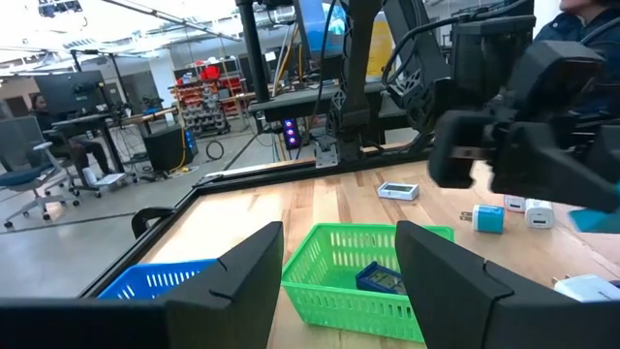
Q: What vertical jog, in the gripper's frame, puts the fingertips in line with the blue tray at (147,279)?
Options: up 171 mm | down 171 mm
A: down 171 mm
Q: Could you work out how far sideways the hand needs to shift to line up with the blue tray at (147,279)?
Options: right 195 mm | left 195 mm
A: left 195 mm
Q: Should the end effector go left or right so it's aligned with the white charger cube at (392,190)?
Options: right | left
A: right
Q: Forward gap along the gripper's pointing direction between gripper tips and the blue tray at (147,279)?
Options: 276 mm | 399 mm | 191 mm | 132 mm
A: 191 mm
Q: What forward distance along the gripper's pointing direction separates the fingertips from the white charger cube at (392,190)?
Options: 237 mm | 403 mm | 687 mm
A: 403 mm
